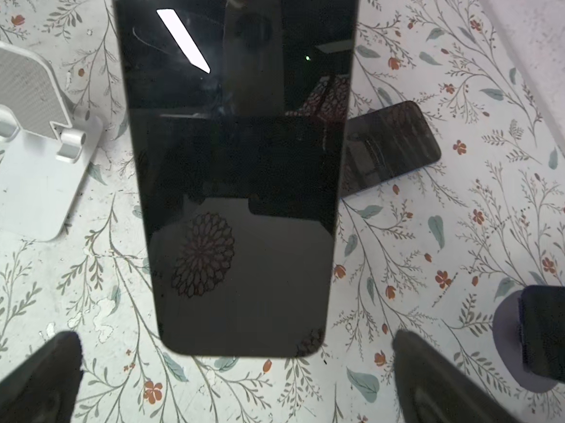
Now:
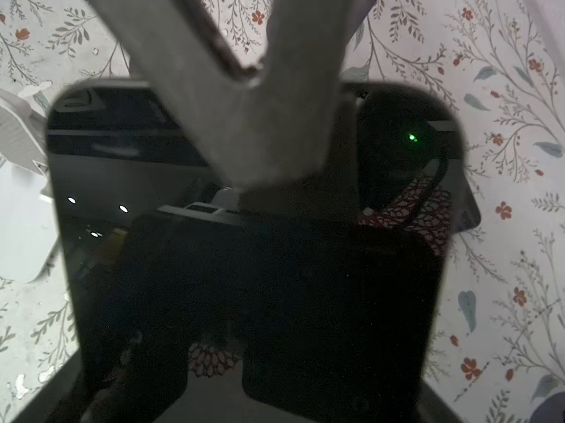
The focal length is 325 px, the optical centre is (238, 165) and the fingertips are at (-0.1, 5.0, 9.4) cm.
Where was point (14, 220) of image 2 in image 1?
[30, 186]
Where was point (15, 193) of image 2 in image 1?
[29, 160]
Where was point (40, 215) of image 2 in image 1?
[55, 178]
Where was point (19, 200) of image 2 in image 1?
[33, 167]
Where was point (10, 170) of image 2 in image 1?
[23, 139]
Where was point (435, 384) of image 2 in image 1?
[414, 294]
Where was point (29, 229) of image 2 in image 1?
[44, 193]
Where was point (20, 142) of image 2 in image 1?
[42, 100]
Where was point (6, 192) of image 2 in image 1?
[20, 161]
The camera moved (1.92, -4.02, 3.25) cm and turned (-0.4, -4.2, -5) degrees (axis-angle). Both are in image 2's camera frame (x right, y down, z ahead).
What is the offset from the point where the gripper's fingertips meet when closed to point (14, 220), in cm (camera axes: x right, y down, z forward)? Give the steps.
Match in image 1: (30, 186)
Lens distortion: small
Without the rotation = (30, 186) rotated by (0.4, 4.2, 5) degrees = (61, 166)
Parallax in y = 166 − 220 = -54 px
Pixels from centre = 166 − 165 = 1 px
Depth = (focal length × move down − pixels from centre × move ahead) ÷ parallax = (325 × (-4.02) − 1 × 3.25) ÷ (-54) = (-1306.5 − 3.25) ÷ (-54) = -1309.75 ÷ (-54) = 24.3 cm
Right of the camera ≈ -16.8 cm
Down from the camera ≈ 3.9 cm
From the fingertips = (right, down, depth) − fingertips = (-16.8, 3.9, 24.3) − (-0.1, 5.0, 9.4) = (-16.7, -1.1, 14.9) cm
Between the fingers? no
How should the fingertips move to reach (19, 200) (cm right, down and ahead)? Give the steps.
Match in image 1: (33, 167)
Lens distortion: small
Without the rotation = (33, 167) rotated by (0.4, 4.2, 5) degrees = (65, 149)
Parallax in y = 149 − 200 = -51 px
Pixels from centre = 149 − 165 = -16 px
Depth = (focal length × move down − pixels from centre × move ahead) ÷ parallax = (325 × (-4.02) − (-16) × 3.25) ÷ (-51) = (-1306.5 − (-52)) ÷ (-51) = -1254.5 ÷ (-51) = 24.6 cm
Right of the camera ≈ -16.7 cm
Down from the camera ≈ 2.5 cm
From the fingertips = (right, down, depth) − fingertips = (-16.7, 2.5, 24.6) − (-0.1, 5.0, 9.4) = (-16.6, -2.5, 15.2) cm
Between the fingers? no
